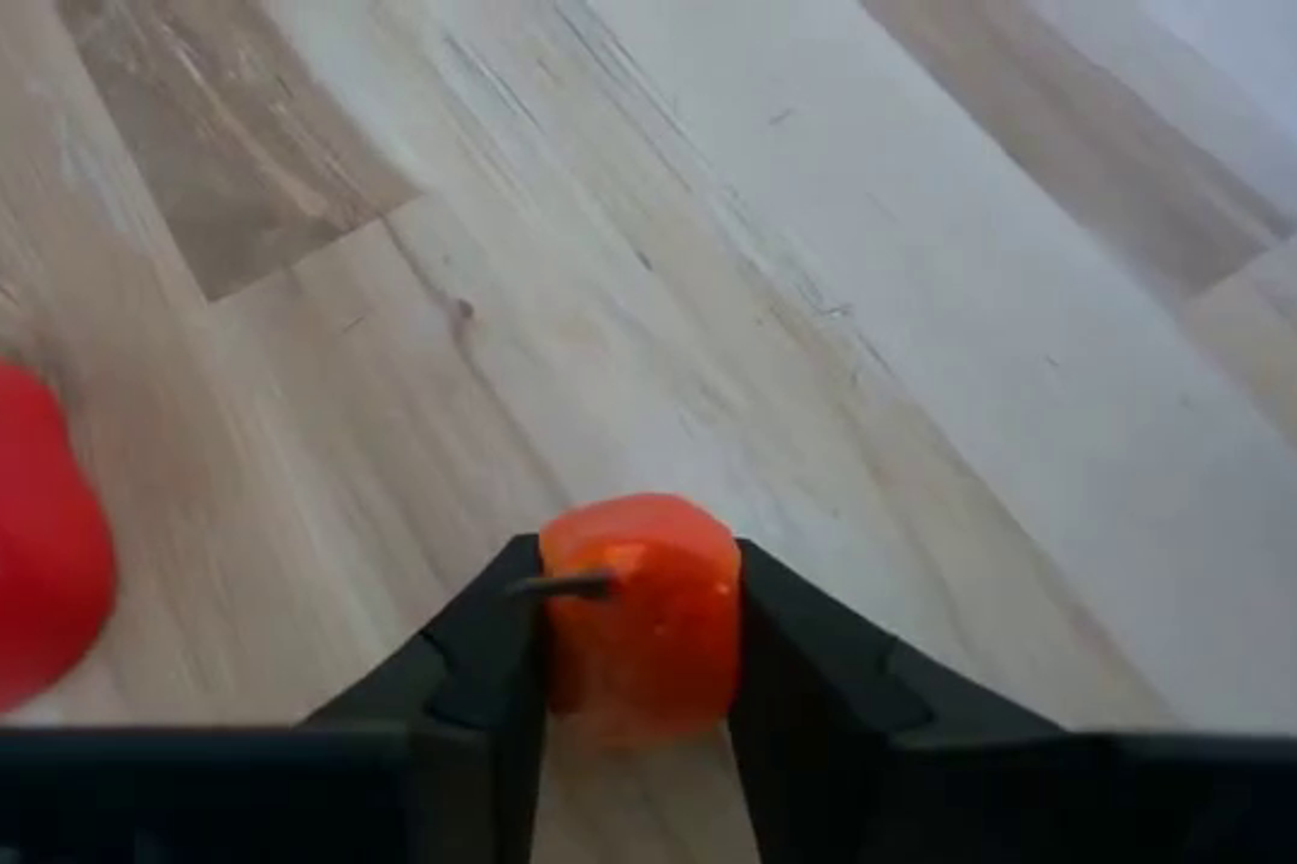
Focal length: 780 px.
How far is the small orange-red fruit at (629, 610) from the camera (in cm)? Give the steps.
Physical size ≈ 3.0 cm
Endpoints: (629, 496), (629, 744)
Size in pixels = 744 - 496 = 248 px
Distance = focal length · physical size / size in pixels = 780 · 3.0 / 248 = 9.4 cm
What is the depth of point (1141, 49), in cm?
14.2
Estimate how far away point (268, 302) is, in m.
0.130
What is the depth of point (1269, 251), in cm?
12.8
